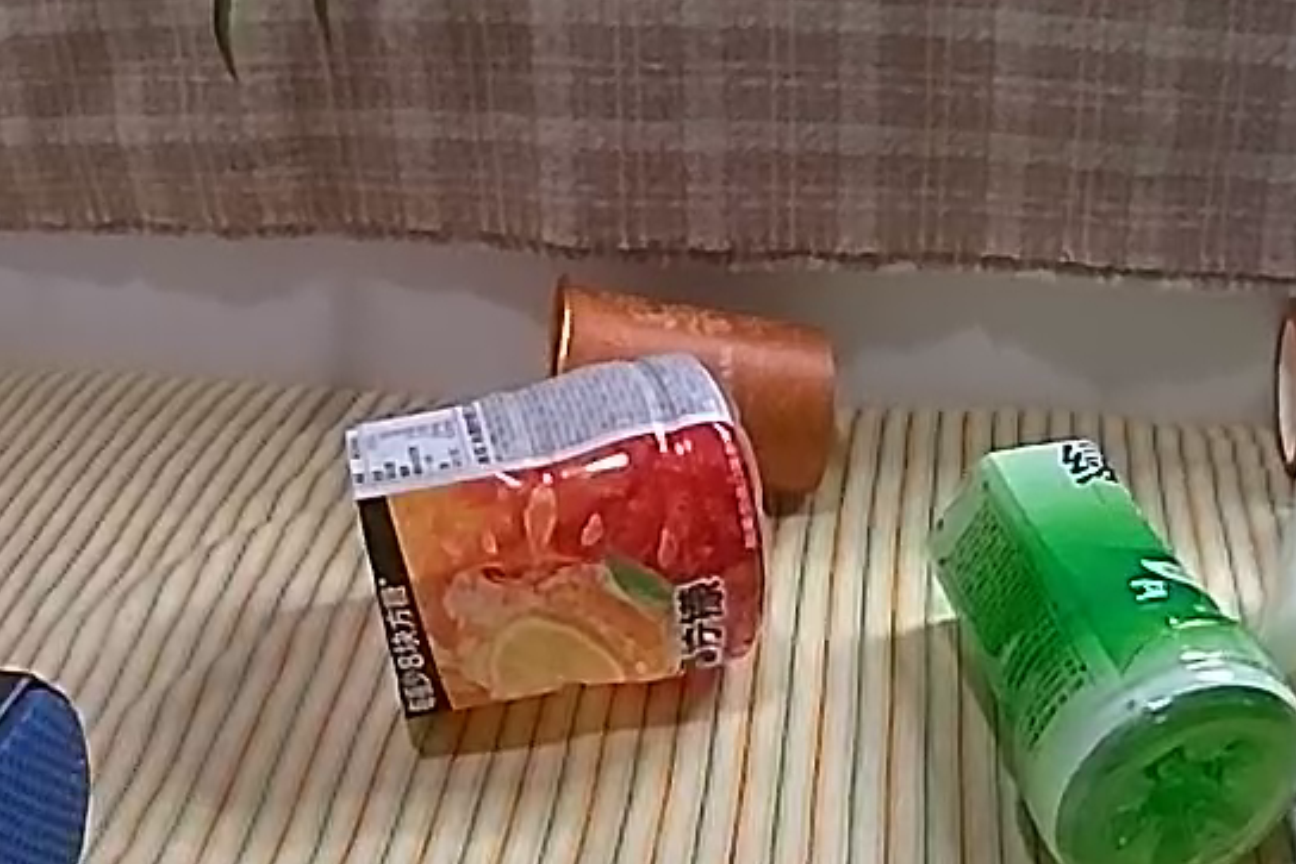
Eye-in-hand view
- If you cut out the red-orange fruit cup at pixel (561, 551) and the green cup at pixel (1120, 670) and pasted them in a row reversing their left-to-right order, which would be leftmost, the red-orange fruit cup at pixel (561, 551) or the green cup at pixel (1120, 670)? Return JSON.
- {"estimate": "the green cup"}
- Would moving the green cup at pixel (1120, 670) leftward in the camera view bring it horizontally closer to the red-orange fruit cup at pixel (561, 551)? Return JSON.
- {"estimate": "yes"}
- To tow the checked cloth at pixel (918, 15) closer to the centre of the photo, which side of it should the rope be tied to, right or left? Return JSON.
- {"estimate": "left"}
